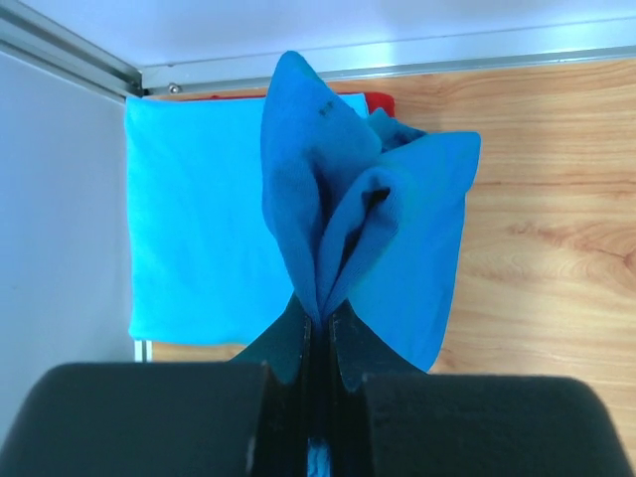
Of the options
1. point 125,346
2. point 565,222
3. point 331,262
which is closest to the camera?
point 331,262

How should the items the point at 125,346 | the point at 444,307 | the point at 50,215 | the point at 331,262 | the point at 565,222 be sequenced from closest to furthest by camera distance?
the point at 331,262 < the point at 444,307 < the point at 565,222 < the point at 50,215 < the point at 125,346

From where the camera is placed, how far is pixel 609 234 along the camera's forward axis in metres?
0.299

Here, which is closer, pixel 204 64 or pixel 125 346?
pixel 204 64

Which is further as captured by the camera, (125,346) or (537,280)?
(125,346)

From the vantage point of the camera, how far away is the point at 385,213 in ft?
0.411

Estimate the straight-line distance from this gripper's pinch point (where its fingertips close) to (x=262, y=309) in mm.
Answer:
183

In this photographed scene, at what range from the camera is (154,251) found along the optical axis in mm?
338

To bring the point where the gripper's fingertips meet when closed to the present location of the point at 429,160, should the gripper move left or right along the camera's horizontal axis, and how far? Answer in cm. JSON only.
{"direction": "right", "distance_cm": 5.9}

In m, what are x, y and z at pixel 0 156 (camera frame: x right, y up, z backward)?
(-0.257, 0.067, -0.304)

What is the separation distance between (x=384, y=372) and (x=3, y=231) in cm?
35.8

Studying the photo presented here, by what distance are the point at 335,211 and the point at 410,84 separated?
0.253 m

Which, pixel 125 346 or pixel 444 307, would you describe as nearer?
pixel 444 307

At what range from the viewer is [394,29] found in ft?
1.006

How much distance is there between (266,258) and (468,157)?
17.2cm

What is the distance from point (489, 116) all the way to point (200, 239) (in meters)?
0.263

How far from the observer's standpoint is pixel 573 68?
30.0 cm

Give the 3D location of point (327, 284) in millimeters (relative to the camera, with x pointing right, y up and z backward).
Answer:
(1, -12, -107)

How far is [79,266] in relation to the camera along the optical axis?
0.377 meters

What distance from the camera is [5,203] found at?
30.9 centimetres

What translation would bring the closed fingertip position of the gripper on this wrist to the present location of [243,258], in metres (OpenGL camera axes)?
(-0.066, 0.006, -0.176)

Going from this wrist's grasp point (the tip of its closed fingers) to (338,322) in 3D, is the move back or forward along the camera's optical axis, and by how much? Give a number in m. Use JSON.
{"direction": "back", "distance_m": 0.045}

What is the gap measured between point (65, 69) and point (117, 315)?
25.0 cm

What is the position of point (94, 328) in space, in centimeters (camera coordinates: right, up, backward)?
(-23.7, -9.0, -39.7)

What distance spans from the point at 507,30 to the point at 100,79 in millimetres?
374

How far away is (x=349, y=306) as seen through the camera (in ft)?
0.396

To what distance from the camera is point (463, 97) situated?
1.051ft
